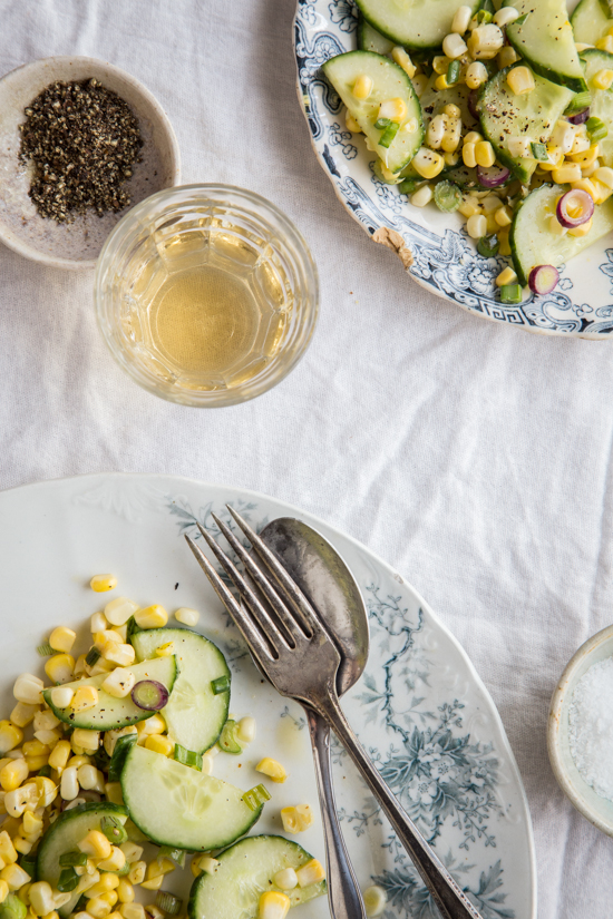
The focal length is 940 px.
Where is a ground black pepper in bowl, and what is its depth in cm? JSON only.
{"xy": [79, 149], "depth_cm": 31.3}
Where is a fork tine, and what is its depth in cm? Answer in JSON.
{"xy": [283, 580], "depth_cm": 30.6}
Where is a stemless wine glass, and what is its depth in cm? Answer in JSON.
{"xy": [229, 275], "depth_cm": 32.1}
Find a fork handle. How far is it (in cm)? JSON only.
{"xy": [398, 818], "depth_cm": 29.4}
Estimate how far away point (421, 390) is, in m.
0.338
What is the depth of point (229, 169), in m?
0.332
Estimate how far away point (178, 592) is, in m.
0.310
